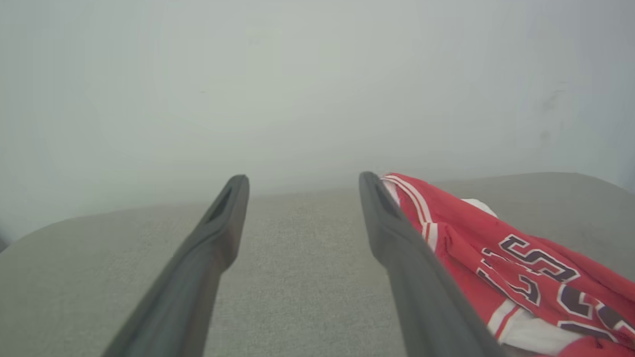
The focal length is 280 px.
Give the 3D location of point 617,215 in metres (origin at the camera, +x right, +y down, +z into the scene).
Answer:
(0.488, 0.061, 0.432)

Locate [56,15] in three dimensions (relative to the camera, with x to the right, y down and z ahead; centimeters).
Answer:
(-45.7, -28.5, 44.5)

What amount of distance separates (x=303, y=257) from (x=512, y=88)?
66.9 centimetres

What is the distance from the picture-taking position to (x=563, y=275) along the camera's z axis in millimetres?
264

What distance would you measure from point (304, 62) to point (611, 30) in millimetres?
791

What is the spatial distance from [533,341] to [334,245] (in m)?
0.22

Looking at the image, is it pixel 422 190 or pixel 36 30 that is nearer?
pixel 422 190

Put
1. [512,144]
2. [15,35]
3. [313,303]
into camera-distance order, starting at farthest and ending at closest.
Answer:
[512,144], [15,35], [313,303]

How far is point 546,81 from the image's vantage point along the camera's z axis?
26.37 inches

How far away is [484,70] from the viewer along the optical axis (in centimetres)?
62.7

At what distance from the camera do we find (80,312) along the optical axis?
28.2 centimetres

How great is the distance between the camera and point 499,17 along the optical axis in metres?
0.58

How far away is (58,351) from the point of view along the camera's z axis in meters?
0.25

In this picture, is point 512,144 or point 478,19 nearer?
point 478,19

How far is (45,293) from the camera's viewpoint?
306mm

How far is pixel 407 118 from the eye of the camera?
2.118 ft

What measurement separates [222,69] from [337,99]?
0.796ft
